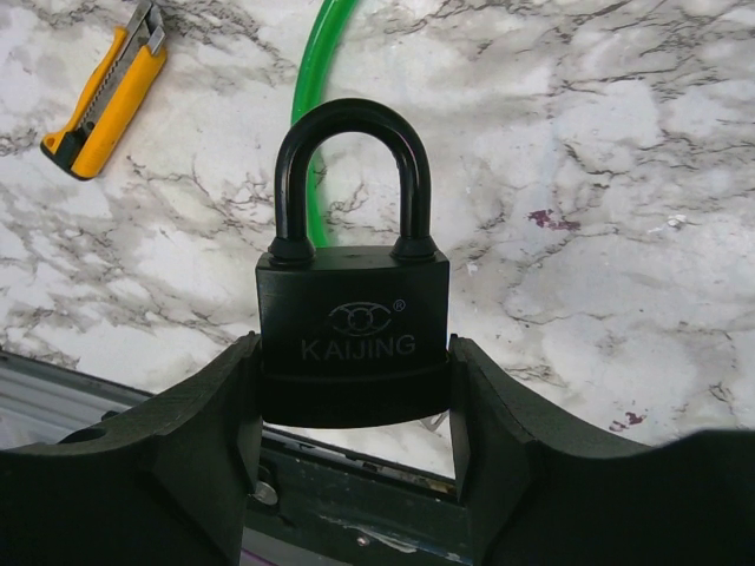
- Starting at the glossy green hose located at (x=310, y=67) in the picture, which horizontal direction leads away from the yellow-and-black utility knife located at (x=119, y=83), right or left?
- right
- Would a depth camera at this viewpoint give the black KAIJING padlock located at (x=355, y=315) a lesser depth reading than the yellow-and-black utility knife located at (x=119, y=83)?
- yes
- First claim: the black KAIJING padlock located at (x=355, y=315) is closer to the camera than the glossy green hose located at (x=310, y=67). Second claim: the glossy green hose located at (x=310, y=67) is closer to the camera than the black KAIJING padlock located at (x=355, y=315). Which should be rejected, the second claim or the first claim?
- the second claim
- If the yellow-and-black utility knife located at (x=119, y=83) is towed to the right on screen, is it being pulled toward the black KAIJING padlock located at (x=355, y=315)?
- yes
